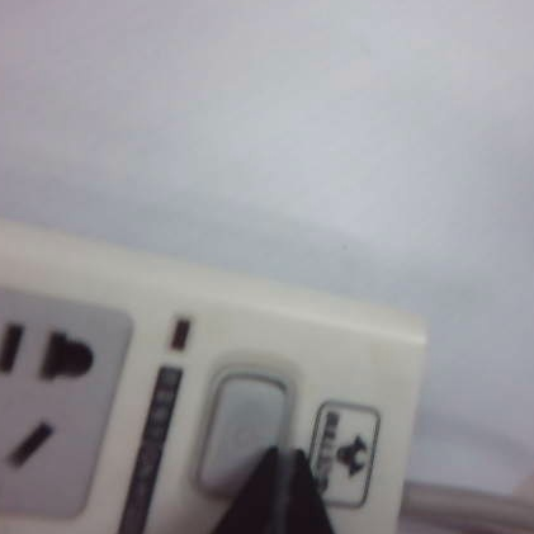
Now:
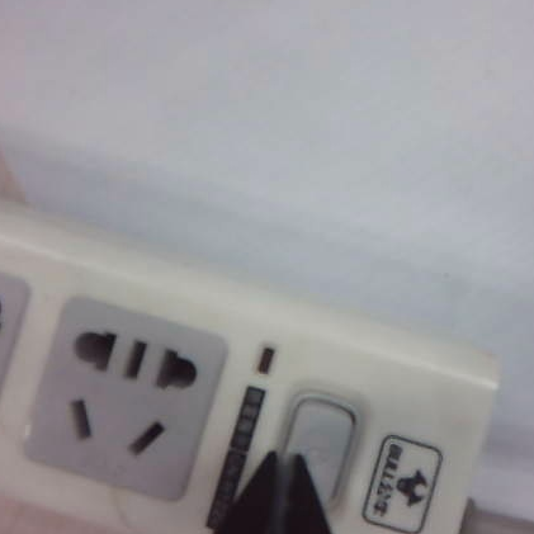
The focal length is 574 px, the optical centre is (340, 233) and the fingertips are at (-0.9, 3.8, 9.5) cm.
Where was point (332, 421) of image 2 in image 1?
[262, 396]
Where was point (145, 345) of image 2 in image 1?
[21, 329]
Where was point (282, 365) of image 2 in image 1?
[200, 339]
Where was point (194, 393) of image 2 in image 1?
[92, 383]
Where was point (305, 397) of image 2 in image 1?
[229, 373]
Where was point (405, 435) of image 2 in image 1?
[341, 401]
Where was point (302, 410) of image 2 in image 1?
[227, 388]
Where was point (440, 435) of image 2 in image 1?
[377, 396]
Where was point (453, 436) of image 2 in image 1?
[390, 396]
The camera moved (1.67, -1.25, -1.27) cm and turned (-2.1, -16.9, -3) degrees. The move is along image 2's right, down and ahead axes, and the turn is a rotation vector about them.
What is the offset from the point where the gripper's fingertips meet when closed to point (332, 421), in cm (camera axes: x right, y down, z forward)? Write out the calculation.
Match in image 1: (262, 396)
Lens distortion: small
Corrected for the turn = (262, 396) rotated by (2.1, 16.9, 3) degrees = (425, 374)
Parallax in x = 425 - 332 = 93 px
Pixels from centre = 425 - 340 = 85 px
Depth = (focal length × move right - pixels from centre × move ahead) / parallax = (574 × 1.67 - 85 × (-1.27)) / 93 = (958.58 - (-107.95)) / 93 = 1066.53 / 93 = 11.5 cm
Right of the camera = (x - centre x) × depth / focal length = (332 - 340) × 11.5 / 574 = -0.2 cm
Down from the camera = (y - centre y) × depth / focal length = (421 - 233) × 11.5 / 574 = 3.8 cm
Offset = (right, down, depth) - fingertips = (-0.2, 3.8, 11.5) - (-0.9, 3.8, 9.5) = (0.7, 0.0, 2.0) cm
Is that point where the fingertips would close? no
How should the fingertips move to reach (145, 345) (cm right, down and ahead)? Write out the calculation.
Match in image 1: (21, 329)
Lens distortion: small
Corrected for the turn = (21, 329) rotated by (2.1, 16.9, 3) degrees = (214, 288)
Parallax in x = 214 - 145 = 69 px
Pixels from centre = 214 - 340 = -126 px
Depth = (focal length × move right - pixels from centre × move ahead) / parallax = (574 × 1.67 - (-126) × (-1.27)) / 69 = (958.58 - 160.02) / 69 = 798.56 / 69 = 11.6 cm
Right of the camera = (x - centre x) × depth / focal length = (145 - 340) × 11.6 / 574 = -3.9 cm
Down from the camera = (y - centre y) × depth / focal length = (345 - 233) × 11.6 / 574 = 2.3 cm
Offset = (right, down, depth) - fingertips = (-3.9, 2.3, 11.6) - (-0.9, 3.8, 9.5) = (-3.0, -1.5, 2.1) cm
Is that point where the fingertips would close? no
